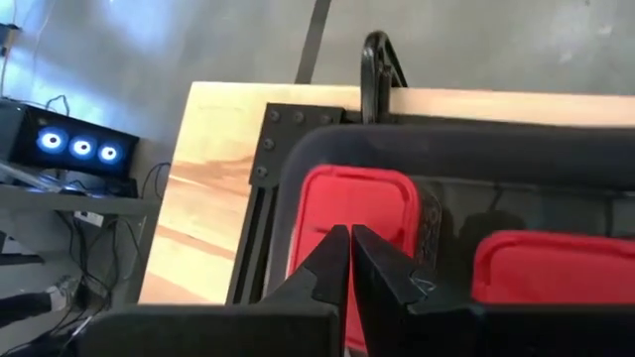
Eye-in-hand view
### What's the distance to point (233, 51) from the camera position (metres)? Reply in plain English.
By my estimate, point (233, 51) is 1.47 m from the camera.

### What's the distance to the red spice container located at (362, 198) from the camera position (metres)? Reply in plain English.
By my estimate, the red spice container located at (362, 198) is 0.12 m from the camera.

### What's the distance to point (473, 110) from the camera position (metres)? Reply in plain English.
By my estimate, point (473, 110) is 0.18 m from the camera.

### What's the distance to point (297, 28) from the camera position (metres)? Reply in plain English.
By my estimate, point (297, 28) is 1.32 m from the camera.

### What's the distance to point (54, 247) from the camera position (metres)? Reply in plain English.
By my estimate, point (54, 247) is 1.53 m from the camera.

